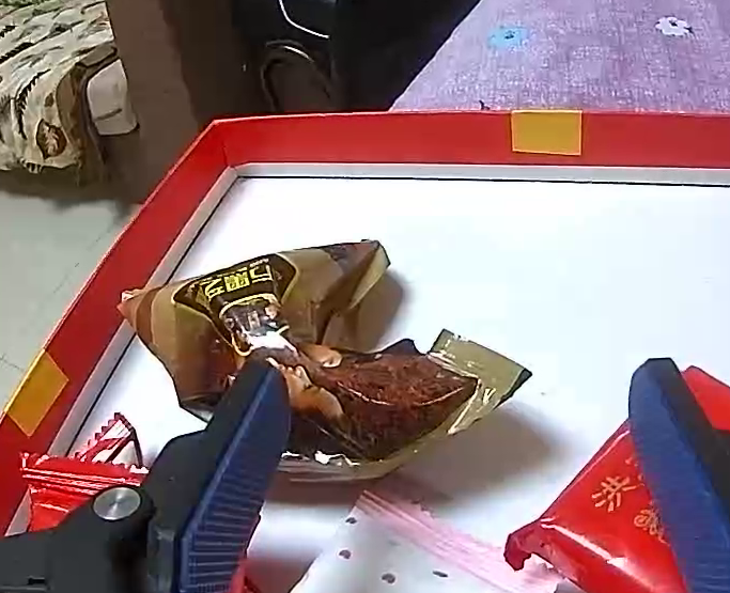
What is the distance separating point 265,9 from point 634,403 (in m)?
1.27

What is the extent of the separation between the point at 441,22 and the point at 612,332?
905mm

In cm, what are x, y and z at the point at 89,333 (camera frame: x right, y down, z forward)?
(-9.0, 1.4, 20.1)

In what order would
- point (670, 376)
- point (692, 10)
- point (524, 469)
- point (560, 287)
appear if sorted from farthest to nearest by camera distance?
point (692, 10) > point (560, 287) > point (524, 469) > point (670, 376)

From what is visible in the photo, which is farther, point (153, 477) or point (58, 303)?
point (58, 303)

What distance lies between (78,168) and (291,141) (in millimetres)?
1456

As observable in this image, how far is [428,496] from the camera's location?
0.16 metres

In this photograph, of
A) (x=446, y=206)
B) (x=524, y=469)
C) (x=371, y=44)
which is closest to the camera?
(x=524, y=469)

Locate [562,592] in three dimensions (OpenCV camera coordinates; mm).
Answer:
(40, 66, 130)

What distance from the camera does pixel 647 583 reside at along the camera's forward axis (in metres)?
0.10

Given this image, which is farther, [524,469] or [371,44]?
[371,44]

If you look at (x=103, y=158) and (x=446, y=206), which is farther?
(x=103, y=158)

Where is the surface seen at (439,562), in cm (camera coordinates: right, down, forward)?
(1.4, 5.5, 12.7)

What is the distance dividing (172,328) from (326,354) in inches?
1.66

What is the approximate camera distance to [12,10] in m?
2.03

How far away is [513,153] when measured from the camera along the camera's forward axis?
22.2 centimetres

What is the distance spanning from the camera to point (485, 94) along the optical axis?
27.9 centimetres

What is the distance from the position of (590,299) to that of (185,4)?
1186 millimetres

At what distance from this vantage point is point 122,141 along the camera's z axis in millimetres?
1455

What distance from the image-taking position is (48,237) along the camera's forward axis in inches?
64.68

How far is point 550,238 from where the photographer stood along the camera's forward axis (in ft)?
0.67

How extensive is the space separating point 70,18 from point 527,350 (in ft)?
6.50

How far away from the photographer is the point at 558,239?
0.669 ft
